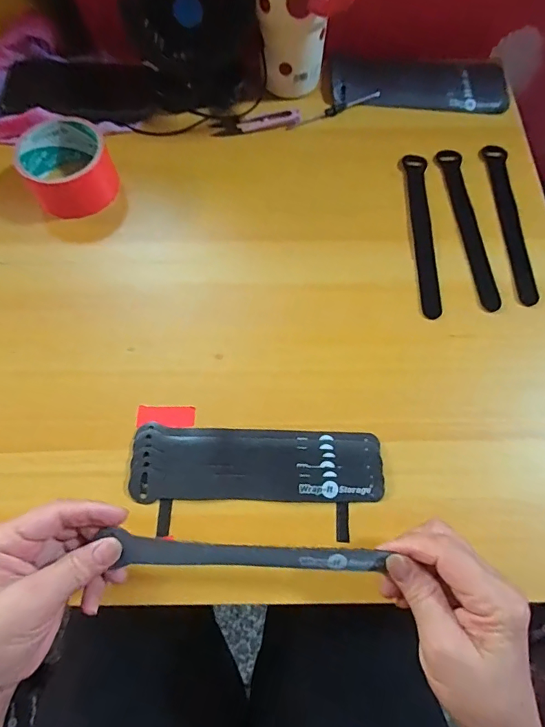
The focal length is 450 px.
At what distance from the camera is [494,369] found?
0.396 meters

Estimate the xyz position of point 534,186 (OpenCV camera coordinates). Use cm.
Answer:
(27.5, -18.6, 47.2)

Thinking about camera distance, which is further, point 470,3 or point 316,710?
point 470,3

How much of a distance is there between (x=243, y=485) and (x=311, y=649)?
220 mm

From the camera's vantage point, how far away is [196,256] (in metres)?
0.444

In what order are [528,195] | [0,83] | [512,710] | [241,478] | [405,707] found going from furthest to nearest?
[0,83] > [528,195] > [405,707] > [241,478] > [512,710]

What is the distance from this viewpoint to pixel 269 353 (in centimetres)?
39.9

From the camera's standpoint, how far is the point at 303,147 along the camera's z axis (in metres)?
0.493

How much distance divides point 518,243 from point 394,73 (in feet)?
0.890

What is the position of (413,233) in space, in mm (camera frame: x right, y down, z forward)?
(141, -130, 449)

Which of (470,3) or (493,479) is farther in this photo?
(470,3)

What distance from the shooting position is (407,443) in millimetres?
372

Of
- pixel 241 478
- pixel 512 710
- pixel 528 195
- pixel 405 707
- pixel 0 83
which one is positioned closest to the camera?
pixel 512 710

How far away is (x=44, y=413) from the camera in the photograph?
38.7 cm

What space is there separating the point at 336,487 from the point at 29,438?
10.24 inches

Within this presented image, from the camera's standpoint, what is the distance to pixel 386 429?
1.228 ft

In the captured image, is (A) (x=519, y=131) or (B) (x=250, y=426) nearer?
(B) (x=250, y=426)

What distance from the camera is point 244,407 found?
0.382 metres

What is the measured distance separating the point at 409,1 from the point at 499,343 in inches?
16.86

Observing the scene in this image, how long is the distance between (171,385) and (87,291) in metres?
0.123

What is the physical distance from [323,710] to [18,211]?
22.72 inches

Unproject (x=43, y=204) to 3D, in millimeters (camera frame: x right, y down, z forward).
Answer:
(-228, -158, 447)

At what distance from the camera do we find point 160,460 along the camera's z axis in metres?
0.361
